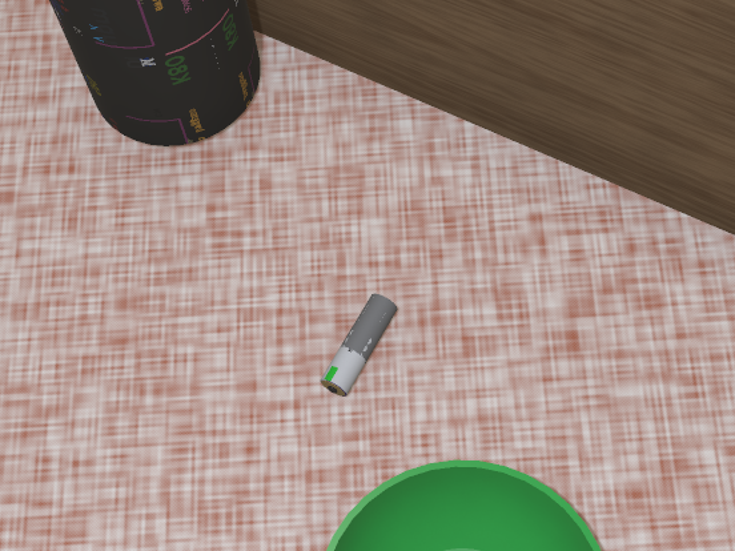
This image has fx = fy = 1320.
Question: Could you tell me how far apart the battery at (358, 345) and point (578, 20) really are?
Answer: 178 millimeters.

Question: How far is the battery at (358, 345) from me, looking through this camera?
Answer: 617 millimeters.

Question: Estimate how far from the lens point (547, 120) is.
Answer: 644 millimeters.

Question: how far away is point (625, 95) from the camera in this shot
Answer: 594 millimeters.

